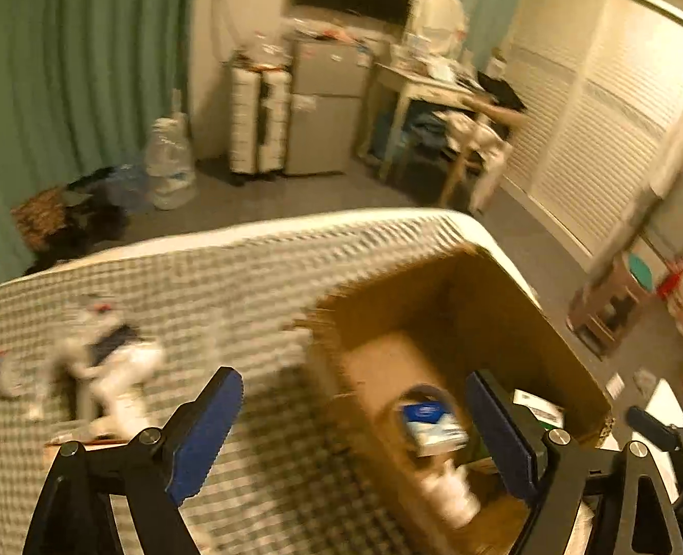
From where this photo was taken, how far away is the surface at (408, 67), in metres?
The surface at (408, 67) sits about 1.555 metres away.

I'd like the distance from the camera to the surface at (274, 246). In metres, please.
0.467 metres or so.

From the camera, how far is the surface at (488, 361), in metres?
Looks like 0.377 metres.

what depth is the surface at (442, 396) at
In metres, please.
Its depth is about 0.348 metres.

If you measured straight from the surface at (274, 246) to the surface at (128, 282) with a ruler, what would you get, in metres?
0.230 metres

